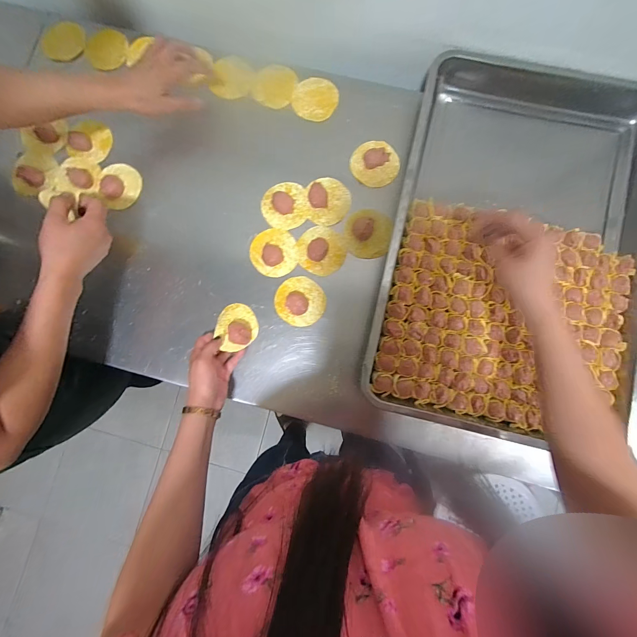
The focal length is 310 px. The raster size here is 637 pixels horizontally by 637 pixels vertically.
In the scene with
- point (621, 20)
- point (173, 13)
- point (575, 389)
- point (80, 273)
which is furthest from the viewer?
point (173, 13)

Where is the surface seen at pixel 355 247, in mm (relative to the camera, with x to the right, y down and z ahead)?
(64, -120, 523)

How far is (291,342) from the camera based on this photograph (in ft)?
1.682

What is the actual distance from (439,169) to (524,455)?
646mm

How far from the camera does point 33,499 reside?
125.1 cm

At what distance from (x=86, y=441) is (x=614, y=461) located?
1.690 metres

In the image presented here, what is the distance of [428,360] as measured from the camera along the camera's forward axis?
46.8 centimetres

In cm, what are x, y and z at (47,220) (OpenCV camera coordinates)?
(-33.7, -12.2, 38.4)

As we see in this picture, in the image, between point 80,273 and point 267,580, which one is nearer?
point 267,580

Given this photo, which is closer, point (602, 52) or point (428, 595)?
point (428, 595)

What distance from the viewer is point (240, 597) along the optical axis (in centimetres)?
17.4

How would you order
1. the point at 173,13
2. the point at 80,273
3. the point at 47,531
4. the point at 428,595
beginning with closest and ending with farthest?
the point at 428,595 < the point at 80,273 < the point at 173,13 < the point at 47,531

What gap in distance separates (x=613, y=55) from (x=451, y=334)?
600 mm

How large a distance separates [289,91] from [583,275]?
581 millimetres

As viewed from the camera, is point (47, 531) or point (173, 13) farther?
point (47, 531)

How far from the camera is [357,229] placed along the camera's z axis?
1.698ft

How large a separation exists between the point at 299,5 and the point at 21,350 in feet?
2.796

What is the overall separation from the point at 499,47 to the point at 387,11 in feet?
0.844

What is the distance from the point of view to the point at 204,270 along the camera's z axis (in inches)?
20.87

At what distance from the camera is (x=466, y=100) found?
656 mm

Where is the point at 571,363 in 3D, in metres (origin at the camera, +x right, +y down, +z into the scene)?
(0.251, 0.045, 0.306)

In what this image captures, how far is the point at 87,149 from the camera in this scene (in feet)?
1.816

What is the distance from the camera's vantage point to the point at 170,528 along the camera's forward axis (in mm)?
336
